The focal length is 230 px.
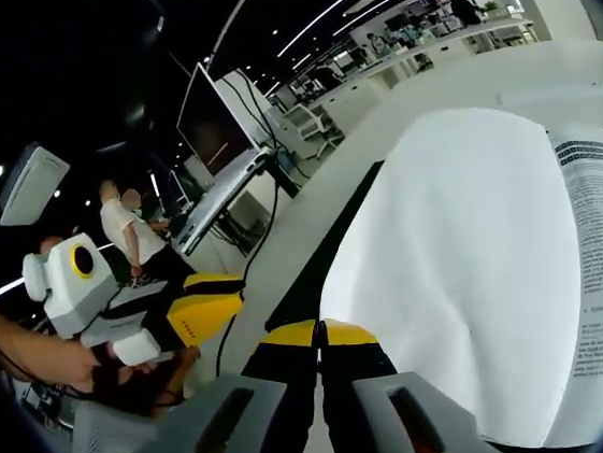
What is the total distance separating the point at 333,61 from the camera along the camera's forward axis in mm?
4369

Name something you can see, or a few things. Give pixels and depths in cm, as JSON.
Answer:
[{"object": "lifted page", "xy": [467, 251], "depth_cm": 14.5}]

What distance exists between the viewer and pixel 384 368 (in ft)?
0.22

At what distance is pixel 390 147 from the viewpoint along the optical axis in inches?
15.07

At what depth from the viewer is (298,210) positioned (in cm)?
45.8

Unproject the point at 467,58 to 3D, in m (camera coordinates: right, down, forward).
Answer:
(0.614, -0.638, 0.500)

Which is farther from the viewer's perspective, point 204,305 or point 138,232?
point 138,232

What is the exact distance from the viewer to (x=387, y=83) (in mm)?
2242

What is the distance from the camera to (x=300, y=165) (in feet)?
11.66

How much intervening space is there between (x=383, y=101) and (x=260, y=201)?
1454 millimetres

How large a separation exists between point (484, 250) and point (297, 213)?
35.3cm

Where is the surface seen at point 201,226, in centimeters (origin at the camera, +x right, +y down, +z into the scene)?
(-17.5, 0.0, 36.9)

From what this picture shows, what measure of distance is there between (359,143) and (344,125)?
2.34 meters

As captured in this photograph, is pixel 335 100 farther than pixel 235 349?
Yes

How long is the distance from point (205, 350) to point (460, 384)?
1.166 feet

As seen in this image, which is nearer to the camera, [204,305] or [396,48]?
[204,305]

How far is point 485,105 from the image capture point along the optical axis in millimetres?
256

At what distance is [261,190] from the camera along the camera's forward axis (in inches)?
77.48
